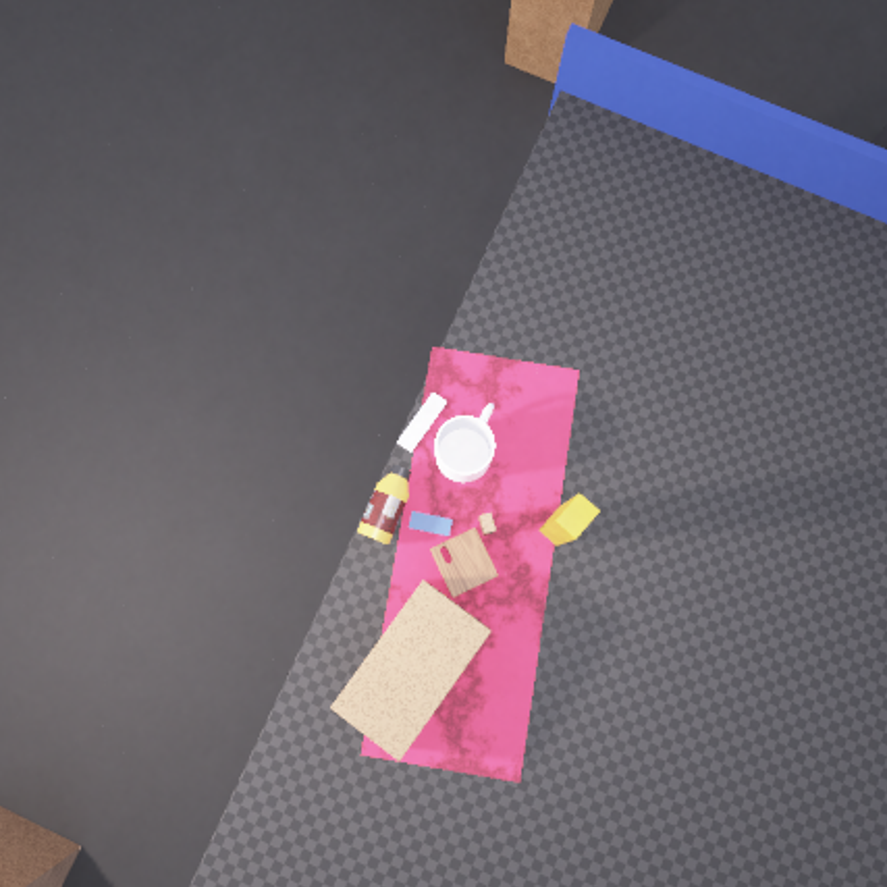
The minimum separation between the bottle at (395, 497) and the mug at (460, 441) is 4 cm.
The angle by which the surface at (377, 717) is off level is 0°.
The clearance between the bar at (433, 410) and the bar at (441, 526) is 9 cm.
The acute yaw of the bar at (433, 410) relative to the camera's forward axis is 35°.
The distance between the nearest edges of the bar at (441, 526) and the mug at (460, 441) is 6 cm.
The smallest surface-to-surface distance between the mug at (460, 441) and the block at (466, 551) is 7 cm.
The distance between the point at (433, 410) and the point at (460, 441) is 6 cm.
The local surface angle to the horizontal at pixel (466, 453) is 0°.
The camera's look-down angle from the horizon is 80°.
